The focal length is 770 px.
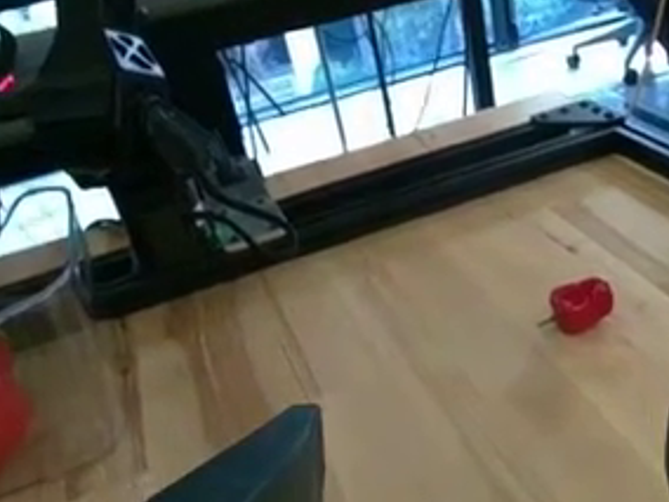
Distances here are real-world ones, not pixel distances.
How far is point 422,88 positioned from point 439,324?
2.671m

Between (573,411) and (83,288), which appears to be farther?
(83,288)

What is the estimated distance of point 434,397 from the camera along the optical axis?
0.410 meters

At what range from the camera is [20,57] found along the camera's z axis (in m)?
1.097

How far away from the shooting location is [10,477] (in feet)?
1.371

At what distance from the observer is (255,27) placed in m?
0.896

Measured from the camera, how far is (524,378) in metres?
0.403

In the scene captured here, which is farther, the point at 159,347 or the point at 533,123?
the point at 533,123

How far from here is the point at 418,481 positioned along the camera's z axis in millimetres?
356

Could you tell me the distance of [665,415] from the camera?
353mm

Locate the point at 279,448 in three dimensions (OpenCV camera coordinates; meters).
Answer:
(-0.006, 0.022, 0.087)

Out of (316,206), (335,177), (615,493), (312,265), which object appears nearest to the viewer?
(615,493)

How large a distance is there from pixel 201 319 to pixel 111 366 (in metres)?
0.066

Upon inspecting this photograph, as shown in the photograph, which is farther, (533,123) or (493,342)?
(533,123)

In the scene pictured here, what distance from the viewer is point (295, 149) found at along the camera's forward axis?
2.955 meters

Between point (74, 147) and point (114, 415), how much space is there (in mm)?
188

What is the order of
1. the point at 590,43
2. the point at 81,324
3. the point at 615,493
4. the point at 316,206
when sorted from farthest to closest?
the point at 590,43 → the point at 316,206 → the point at 81,324 → the point at 615,493

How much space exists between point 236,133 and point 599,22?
121.84 inches

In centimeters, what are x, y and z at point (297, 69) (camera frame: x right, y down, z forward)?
(-13.8, -75.1, 329.8)

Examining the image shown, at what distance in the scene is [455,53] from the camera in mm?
3061

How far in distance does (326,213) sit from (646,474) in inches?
13.73

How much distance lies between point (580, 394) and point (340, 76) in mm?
2924

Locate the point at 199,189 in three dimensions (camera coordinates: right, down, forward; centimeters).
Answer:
(-9.8, -4.4, 59.1)
